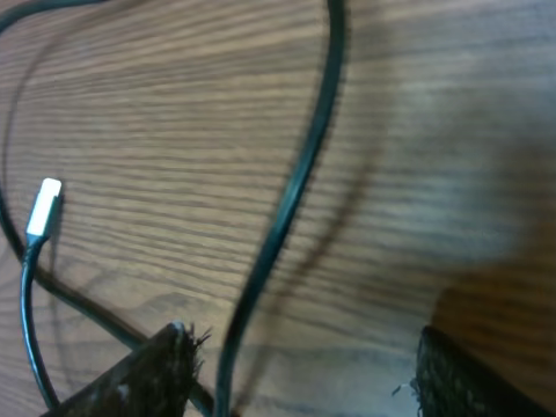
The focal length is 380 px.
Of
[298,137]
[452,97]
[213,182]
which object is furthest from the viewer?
[213,182]

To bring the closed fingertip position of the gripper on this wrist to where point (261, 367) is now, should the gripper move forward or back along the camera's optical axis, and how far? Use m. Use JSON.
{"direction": "forward", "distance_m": 0.038}

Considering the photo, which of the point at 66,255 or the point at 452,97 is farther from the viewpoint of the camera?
the point at 66,255

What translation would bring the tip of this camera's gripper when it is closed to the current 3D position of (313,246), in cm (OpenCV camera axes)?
(0.3, -2.2, 2.6)

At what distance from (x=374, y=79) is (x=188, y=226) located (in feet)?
0.29

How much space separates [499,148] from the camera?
0.09 m

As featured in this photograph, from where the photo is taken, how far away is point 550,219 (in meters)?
0.08

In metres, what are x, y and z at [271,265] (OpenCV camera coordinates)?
(-0.002, 0.020, 0.129)

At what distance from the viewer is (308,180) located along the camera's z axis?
0.12 metres

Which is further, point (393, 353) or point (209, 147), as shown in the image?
point (209, 147)

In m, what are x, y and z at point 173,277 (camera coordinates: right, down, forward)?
(-0.042, 0.028, 0.157)

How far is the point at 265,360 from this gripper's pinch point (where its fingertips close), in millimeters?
44

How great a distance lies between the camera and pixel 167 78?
0.16 meters

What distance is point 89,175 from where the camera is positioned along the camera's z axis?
0.614 ft

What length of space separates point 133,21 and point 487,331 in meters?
0.18

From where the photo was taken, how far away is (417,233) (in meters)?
0.10

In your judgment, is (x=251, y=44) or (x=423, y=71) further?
(x=251, y=44)

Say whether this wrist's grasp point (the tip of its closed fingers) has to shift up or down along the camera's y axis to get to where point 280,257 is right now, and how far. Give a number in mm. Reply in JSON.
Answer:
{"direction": "up", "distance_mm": 18}

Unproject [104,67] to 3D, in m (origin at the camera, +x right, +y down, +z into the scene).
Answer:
(-0.079, -0.065, 0.179)

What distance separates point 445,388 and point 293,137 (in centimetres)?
8.3

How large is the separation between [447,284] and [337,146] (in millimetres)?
51

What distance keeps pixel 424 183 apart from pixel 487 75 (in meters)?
0.03

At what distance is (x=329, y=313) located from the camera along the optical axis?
11.8cm

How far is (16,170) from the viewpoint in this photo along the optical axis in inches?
8.89

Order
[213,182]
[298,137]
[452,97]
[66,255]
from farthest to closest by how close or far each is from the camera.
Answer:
1. [66,255]
2. [213,182]
3. [298,137]
4. [452,97]

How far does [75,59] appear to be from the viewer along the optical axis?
19.2cm

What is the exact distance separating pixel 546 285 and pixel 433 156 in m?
0.04
